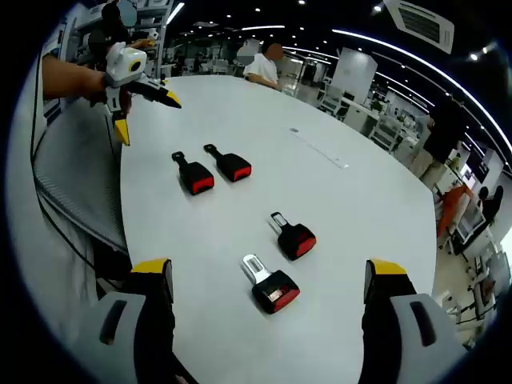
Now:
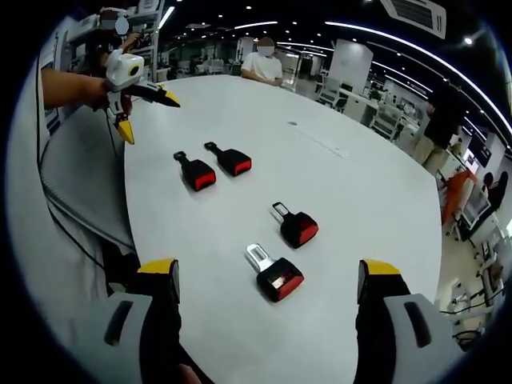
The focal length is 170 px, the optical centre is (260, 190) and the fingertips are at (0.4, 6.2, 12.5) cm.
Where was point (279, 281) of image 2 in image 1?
[275, 294]
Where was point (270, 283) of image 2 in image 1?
[266, 296]
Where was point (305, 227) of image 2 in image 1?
[303, 240]
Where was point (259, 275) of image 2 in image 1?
[255, 287]
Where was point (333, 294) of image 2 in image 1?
[329, 306]
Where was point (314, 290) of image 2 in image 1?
[310, 302]
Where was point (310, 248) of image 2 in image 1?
[306, 260]
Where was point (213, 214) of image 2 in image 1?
[209, 220]
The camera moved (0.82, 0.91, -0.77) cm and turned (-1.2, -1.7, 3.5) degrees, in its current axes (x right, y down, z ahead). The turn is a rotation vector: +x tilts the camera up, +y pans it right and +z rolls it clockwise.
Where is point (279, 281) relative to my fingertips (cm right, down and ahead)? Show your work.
Same point in image 1: (275, 294)
Lens distortion: too large to triangulate
Depth ~ 19.4 cm
Right of the camera ~ 2.5 cm
Down from the camera ~ 11.5 cm
From the fingertips = (right, down, depth) - fingertips = (2.5, 11.5, 19.4) - (0.4, 6.2, 12.5) = (2.1, 5.3, 6.9) cm
Is that point where the fingertips would close? no
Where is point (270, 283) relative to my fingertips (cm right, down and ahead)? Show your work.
Same point in image 1: (266, 296)
Lens distortion: too large to triangulate
Depth ~ 19.1 cm
Right of the camera ~ 1.3 cm
Down from the camera ~ 11.7 cm
From the fingertips = (right, down, depth) - fingertips = (1.3, 11.7, 19.1) - (0.4, 6.2, 12.5) = (0.9, 5.5, 6.6) cm
Is that point where the fingertips would close? no
